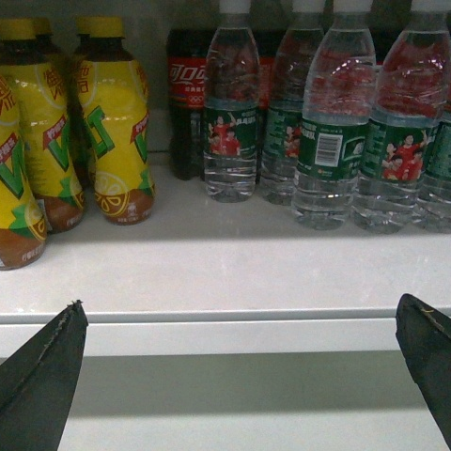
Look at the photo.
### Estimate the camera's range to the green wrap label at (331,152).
14 in

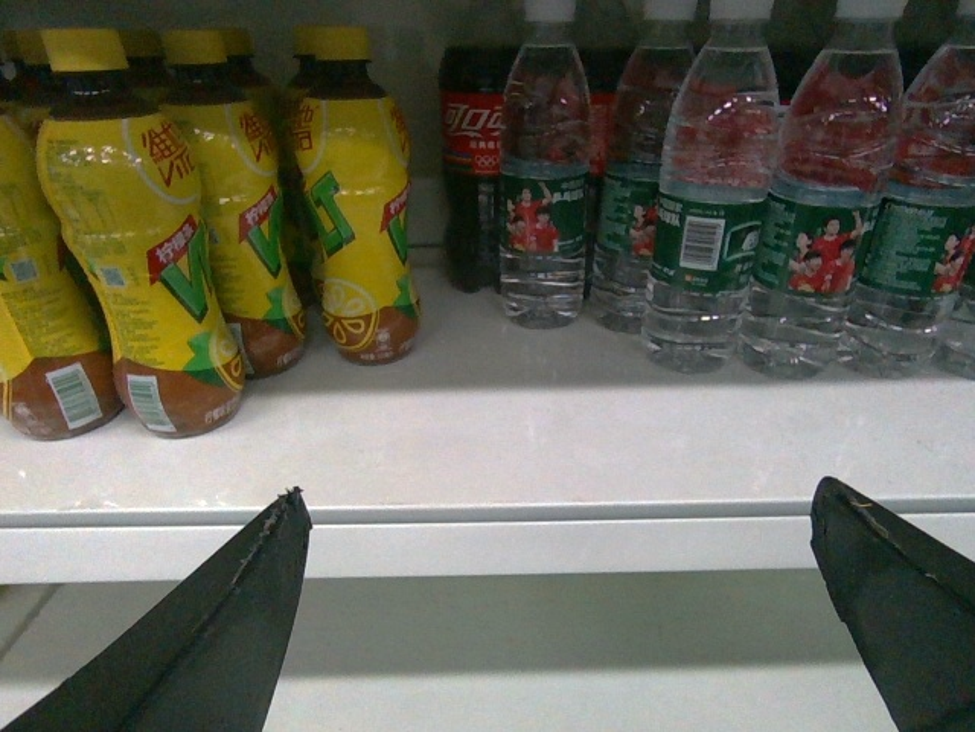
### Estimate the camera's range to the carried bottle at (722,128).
13 in

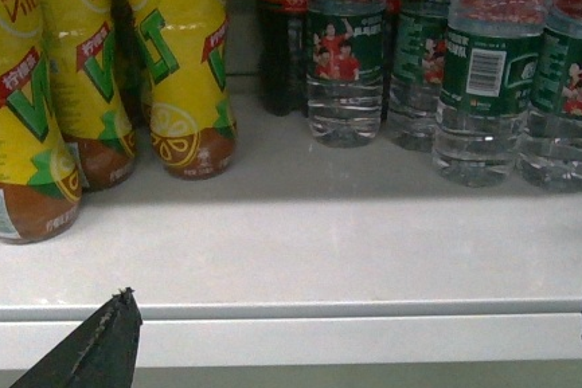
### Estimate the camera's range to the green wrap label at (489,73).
14 in

